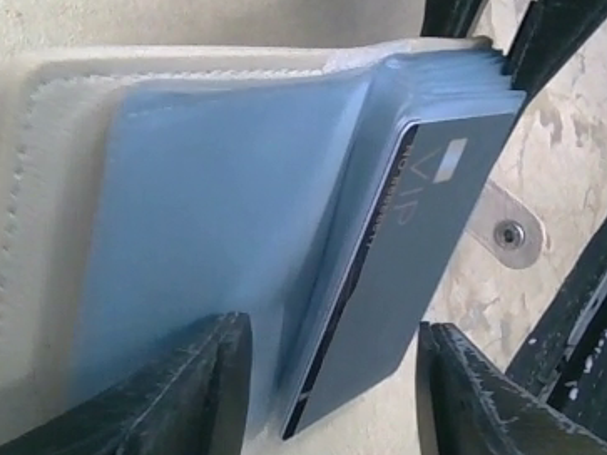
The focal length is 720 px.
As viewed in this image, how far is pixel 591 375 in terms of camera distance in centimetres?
32.4

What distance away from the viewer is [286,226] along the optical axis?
0.479ft

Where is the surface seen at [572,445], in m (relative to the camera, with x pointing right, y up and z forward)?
(0.031, -0.025, 0.081)

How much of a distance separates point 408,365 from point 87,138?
167 mm

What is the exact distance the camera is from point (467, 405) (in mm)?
98

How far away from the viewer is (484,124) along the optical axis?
16.4 cm

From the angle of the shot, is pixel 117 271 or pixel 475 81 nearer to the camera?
pixel 117 271

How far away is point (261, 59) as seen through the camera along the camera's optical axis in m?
0.13

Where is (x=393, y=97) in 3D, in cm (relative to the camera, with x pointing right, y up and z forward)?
(1.8, 2.6, 14.2)

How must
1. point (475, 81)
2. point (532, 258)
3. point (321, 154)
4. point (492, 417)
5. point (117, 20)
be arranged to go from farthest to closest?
1. point (532, 258)
2. point (117, 20)
3. point (475, 81)
4. point (321, 154)
5. point (492, 417)

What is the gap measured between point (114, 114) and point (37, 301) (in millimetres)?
31

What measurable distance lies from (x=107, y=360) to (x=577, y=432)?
0.08 meters

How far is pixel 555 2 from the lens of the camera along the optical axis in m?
0.17

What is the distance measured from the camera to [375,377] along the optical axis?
8.03 inches

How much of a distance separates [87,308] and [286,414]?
79 mm

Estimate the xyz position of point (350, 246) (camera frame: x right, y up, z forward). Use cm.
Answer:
(1.0, -0.4, 15.6)

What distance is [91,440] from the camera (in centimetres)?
8.5

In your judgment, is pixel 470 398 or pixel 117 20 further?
pixel 117 20

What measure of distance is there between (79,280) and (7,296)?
1.1 centimetres

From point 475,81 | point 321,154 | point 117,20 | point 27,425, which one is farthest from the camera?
point 117,20

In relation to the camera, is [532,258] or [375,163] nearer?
[375,163]

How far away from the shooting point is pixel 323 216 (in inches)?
6.07

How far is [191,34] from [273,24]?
33 mm
